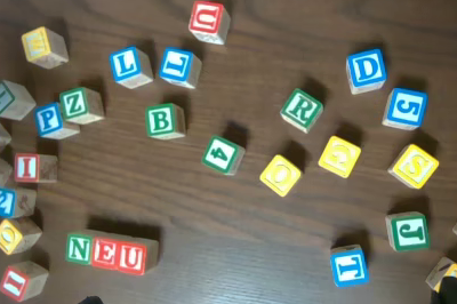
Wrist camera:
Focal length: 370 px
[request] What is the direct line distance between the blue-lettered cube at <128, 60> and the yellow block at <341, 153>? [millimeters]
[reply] roughly 233 millimeters
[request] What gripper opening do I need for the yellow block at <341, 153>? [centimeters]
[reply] roughly 3.1 centimeters
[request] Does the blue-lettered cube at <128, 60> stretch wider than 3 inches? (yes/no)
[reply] no
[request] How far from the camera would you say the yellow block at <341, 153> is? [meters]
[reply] roughly 0.340 meters
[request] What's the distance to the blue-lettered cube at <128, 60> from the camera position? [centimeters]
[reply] roughly 37.7 centimeters
